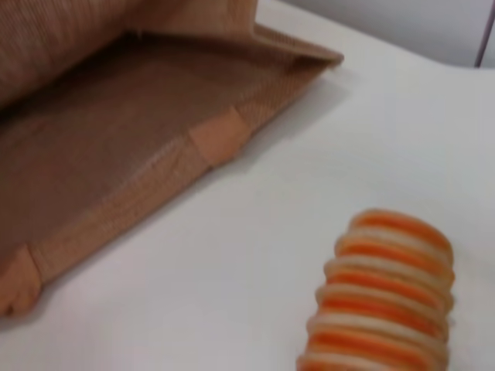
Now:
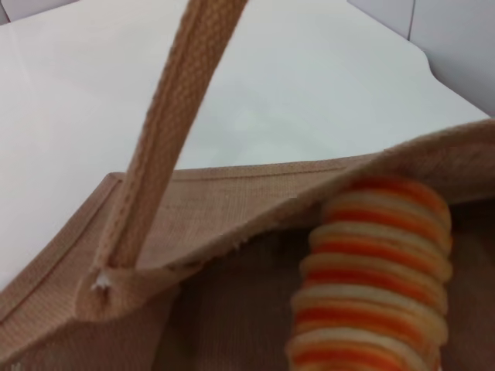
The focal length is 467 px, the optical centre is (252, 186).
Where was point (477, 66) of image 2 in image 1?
out of view
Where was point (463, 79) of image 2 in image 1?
out of view
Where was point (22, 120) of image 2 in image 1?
out of view
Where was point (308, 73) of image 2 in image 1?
out of view
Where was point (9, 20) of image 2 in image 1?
out of view
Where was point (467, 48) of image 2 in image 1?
out of view
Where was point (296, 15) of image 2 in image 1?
out of view
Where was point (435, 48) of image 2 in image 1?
out of view
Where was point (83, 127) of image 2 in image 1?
out of view
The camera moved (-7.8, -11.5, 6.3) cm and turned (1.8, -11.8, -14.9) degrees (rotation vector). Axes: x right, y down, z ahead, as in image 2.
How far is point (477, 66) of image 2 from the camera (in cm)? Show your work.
In image 1: out of view, so can't triangulate
Depth by eye ≈ 43.4 cm
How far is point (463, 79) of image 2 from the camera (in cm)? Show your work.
In image 1: out of view, so can't triangulate
Depth by eye ≈ 44.9 cm
